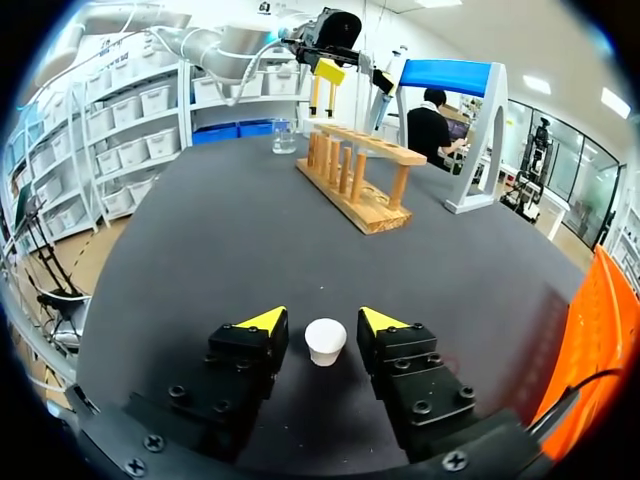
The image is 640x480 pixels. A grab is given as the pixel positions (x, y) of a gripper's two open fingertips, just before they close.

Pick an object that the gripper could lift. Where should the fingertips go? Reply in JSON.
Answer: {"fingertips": [[286, 344], [359, 354]]}

